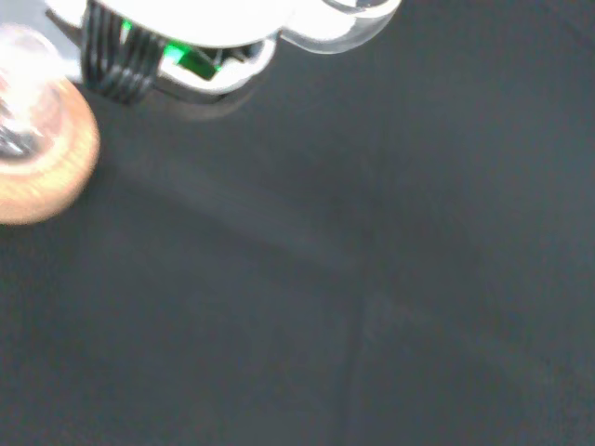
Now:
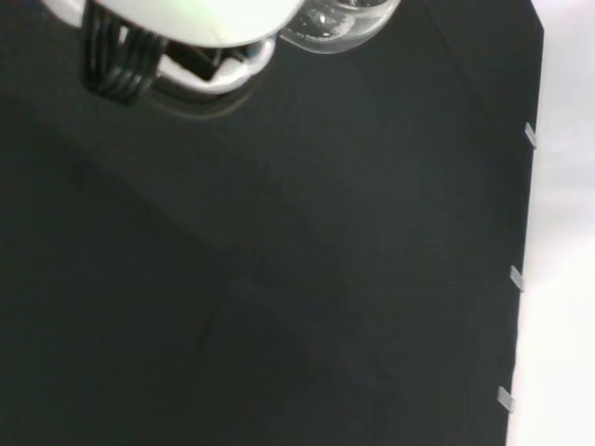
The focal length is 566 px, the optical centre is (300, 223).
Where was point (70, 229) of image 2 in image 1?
[211, 282]
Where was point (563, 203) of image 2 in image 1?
out of view
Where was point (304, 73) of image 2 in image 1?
[397, 85]
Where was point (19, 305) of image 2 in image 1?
[182, 357]
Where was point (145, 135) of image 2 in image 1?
[258, 184]
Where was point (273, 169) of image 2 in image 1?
[386, 184]
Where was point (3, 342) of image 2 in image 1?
[175, 391]
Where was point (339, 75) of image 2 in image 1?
[435, 76]
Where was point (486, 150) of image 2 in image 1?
out of view
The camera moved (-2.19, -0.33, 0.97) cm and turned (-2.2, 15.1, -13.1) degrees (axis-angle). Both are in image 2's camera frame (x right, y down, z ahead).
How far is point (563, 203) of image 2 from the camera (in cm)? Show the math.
In image 1: out of view, so can't triangulate
Estimated depth ~ 80.8 cm
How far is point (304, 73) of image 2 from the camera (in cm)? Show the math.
In image 1: (397, 85)
Lens distortion: small
Corrected for the turn = (397, 85) rotated by (2.2, -15.1, 13.1) degrees = (279, 73)
Parallax in x = 279 - 304 = -25 px
Pixels from centre = 279 - 300 = -21 px
Depth = (focal length * move right - pixels from centre * move ahead) / parallax = (566 * (-2.19) - (-21) * 0.97) / (-25) = (-1239.54 - (-20.37)) / (-25) = -1219.17 / (-25) = 48.8 cm
